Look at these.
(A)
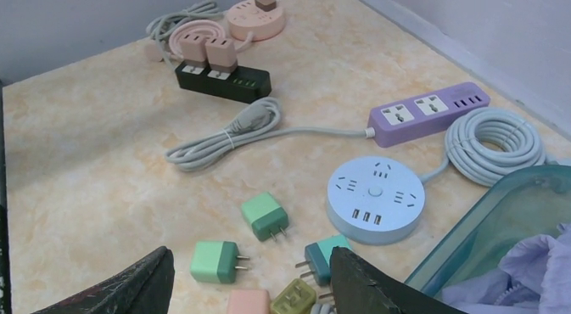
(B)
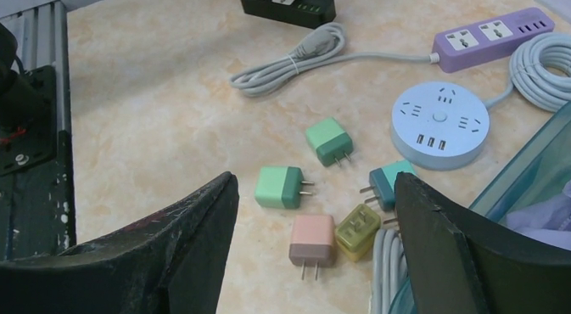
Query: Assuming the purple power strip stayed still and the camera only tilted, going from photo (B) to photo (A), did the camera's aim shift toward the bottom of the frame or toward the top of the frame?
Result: toward the top of the frame
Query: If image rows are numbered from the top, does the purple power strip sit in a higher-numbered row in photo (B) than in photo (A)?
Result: no
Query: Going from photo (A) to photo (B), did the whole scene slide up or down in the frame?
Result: up
